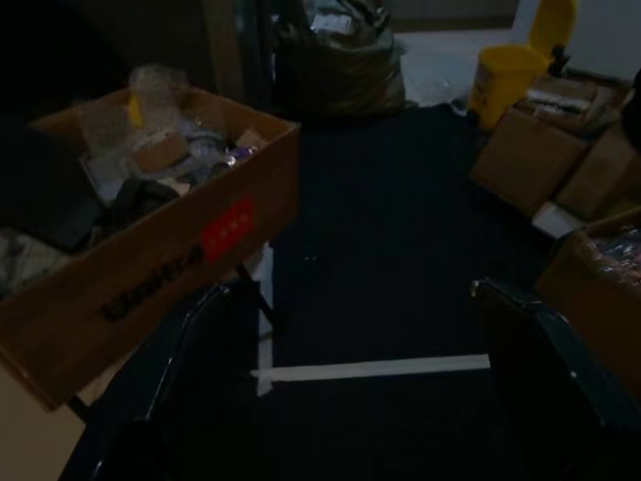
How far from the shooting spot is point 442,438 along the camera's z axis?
82.7cm

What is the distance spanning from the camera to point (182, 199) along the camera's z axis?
1.612ft

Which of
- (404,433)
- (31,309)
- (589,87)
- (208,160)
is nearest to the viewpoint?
(31,309)

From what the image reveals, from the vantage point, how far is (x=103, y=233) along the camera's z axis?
1.691 feet

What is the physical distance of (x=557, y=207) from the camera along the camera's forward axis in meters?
1.130

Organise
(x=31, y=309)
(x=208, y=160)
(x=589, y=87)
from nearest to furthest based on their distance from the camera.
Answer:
(x=31, y=309)
(x=208, y=160)
(x=589, y=87)

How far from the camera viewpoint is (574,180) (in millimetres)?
1092

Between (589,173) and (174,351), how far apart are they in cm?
123.2

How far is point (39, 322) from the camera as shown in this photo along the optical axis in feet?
1.347

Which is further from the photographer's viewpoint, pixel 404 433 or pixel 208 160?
pixel 404 433

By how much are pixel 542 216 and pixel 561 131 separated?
0.230 metres

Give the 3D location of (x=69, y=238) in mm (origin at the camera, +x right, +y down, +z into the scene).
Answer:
(-305, -2, 508)

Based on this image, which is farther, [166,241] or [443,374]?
[443,374]

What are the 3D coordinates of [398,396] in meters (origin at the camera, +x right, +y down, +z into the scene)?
(0.166, 0.331, 0.887)

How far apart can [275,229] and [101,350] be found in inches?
12.27

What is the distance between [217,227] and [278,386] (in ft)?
1.582

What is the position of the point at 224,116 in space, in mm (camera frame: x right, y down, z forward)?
(-158, -205, 691)

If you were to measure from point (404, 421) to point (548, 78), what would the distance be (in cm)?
100.5

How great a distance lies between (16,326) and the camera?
395 mm

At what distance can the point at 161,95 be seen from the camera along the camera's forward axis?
683 millimetres

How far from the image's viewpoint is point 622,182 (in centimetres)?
100.7

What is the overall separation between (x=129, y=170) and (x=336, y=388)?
61.1cm

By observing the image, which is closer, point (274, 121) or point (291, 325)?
point (274, 121)
